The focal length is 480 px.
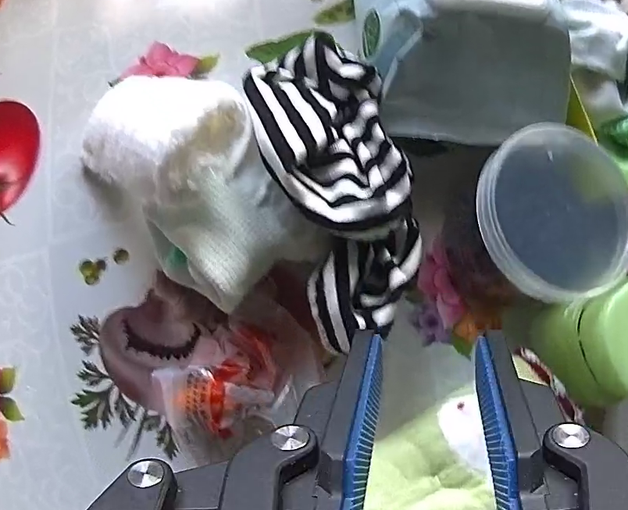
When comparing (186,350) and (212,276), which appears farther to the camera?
(186,350)

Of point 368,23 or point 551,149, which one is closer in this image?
point 551,149

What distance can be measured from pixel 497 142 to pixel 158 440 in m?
0.202

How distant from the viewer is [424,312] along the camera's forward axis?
0.692ft

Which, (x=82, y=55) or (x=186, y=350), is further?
(x=82, y=55)

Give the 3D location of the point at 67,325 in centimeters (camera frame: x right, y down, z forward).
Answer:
(-11.6, 3.3, 20.0)

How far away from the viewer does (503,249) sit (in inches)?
6.23

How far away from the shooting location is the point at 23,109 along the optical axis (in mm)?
219

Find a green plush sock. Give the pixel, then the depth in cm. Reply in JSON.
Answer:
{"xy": [428, 504], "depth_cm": 16.1}

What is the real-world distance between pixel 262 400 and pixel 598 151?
0.167 meters

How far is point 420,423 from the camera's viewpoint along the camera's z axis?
0.184 metres

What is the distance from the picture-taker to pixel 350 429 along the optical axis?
0.087m

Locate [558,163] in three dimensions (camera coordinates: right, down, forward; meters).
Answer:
(0.095, -0.036, 0.167)

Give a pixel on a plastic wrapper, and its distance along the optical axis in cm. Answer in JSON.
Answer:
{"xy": [217, 387], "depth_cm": 17.0}

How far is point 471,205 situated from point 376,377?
0.141 m

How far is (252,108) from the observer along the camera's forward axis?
6.74 inches

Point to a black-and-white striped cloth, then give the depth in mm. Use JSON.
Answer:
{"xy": [342, 161], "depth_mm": 175}

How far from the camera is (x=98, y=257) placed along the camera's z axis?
0.207m

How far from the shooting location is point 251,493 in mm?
72

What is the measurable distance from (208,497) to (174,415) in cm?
10.4
